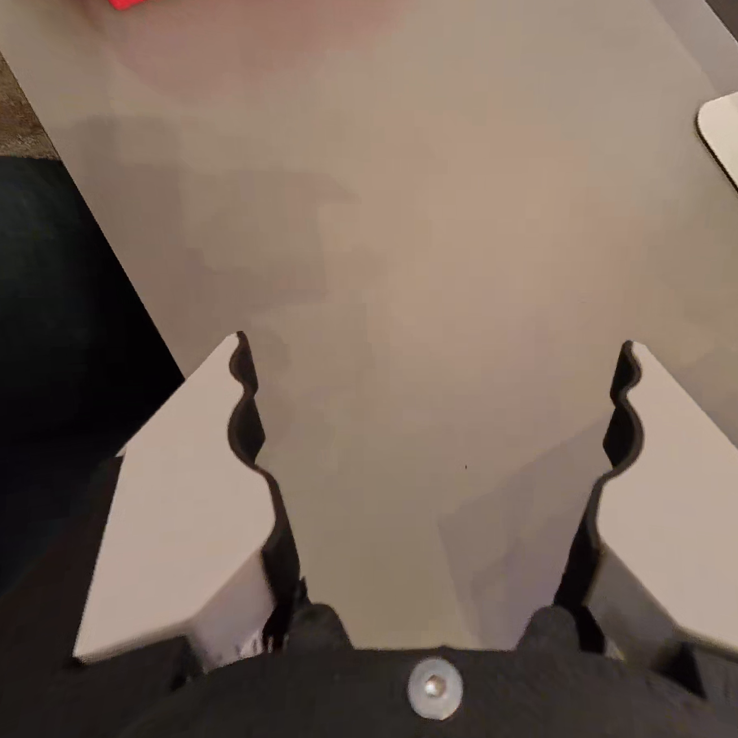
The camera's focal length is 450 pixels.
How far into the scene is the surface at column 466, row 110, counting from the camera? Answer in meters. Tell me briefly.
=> Estimated at 0.34 m.
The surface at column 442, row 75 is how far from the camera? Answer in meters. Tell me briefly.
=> I'd estimate 0.35 m.
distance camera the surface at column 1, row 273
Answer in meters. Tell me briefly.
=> Estimated at 0.31 m.
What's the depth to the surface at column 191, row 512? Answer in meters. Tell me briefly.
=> 0.08 m from the camera.
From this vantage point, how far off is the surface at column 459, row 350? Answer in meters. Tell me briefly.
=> 0.29 m from the camera.
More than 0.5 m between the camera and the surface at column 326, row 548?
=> No
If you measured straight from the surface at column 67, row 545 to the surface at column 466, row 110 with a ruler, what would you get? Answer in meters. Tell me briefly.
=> Just about 0.37 m.
